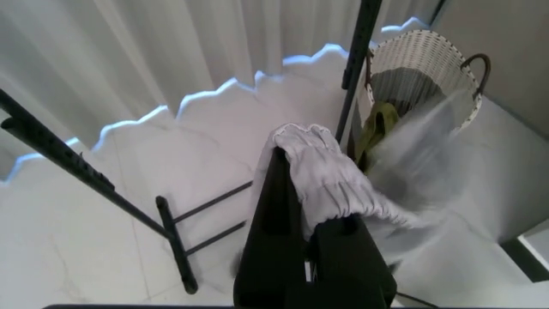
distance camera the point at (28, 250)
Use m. 1.06
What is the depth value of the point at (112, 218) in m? 1.12
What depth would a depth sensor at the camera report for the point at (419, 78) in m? 1.09
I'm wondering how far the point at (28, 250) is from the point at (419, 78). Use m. 1.67
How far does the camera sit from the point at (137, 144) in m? 1.31
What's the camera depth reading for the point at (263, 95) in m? 1.45
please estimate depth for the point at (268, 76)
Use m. 1.51
